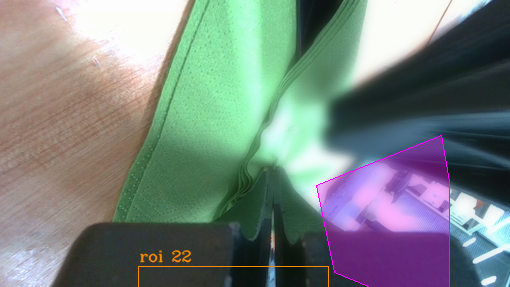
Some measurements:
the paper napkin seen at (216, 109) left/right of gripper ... Left
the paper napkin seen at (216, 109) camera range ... 9.1 cm
